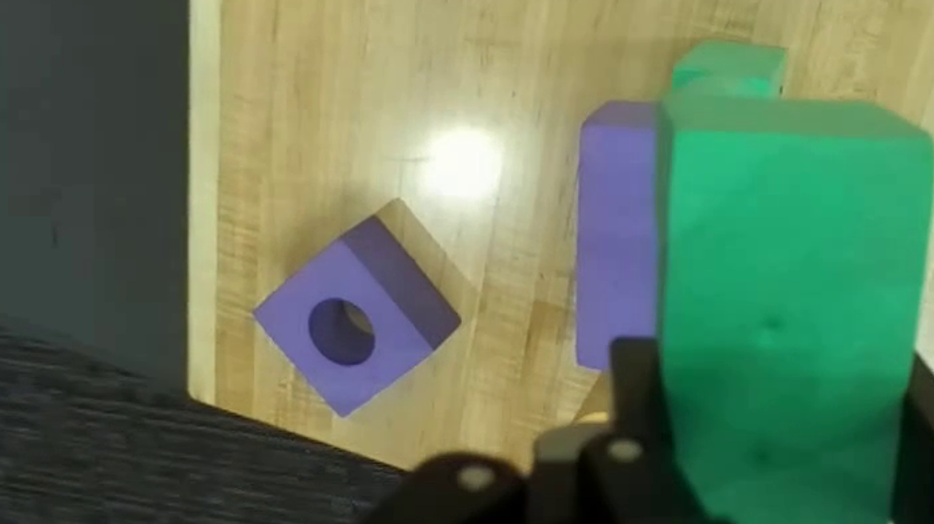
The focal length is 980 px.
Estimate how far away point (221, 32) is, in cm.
50.4
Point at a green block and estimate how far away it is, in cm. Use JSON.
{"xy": [794, 238], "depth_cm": 14.3}
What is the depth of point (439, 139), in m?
0.49
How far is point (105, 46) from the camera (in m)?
1.71
